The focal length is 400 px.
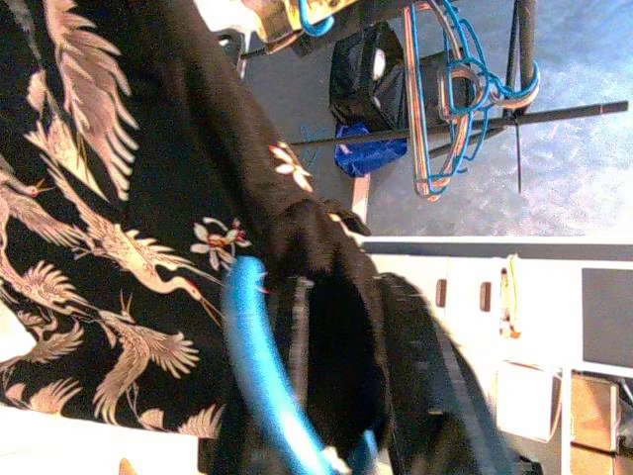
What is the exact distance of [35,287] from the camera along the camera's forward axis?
0.381 m

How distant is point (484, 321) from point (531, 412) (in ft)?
0.885

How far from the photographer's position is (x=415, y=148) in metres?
0.707

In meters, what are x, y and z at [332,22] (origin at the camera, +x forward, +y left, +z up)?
(0.516, -0.015, 0.276)

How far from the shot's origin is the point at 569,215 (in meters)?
1.411

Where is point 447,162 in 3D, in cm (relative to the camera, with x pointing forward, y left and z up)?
(70.2, -22.1, 12.9)

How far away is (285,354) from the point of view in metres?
0.071

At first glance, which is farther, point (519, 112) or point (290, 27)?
point (519, 112)

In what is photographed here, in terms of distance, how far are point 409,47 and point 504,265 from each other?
2.589 feet

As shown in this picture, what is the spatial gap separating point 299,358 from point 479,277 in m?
1.221

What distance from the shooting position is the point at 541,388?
3.630 ft

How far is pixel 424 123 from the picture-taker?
69.1cm

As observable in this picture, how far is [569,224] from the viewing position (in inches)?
55.24

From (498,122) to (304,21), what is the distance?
38.3cm

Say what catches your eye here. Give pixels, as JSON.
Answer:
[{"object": "blue hanger", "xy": [259, 377]}]

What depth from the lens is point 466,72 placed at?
24.64 inches
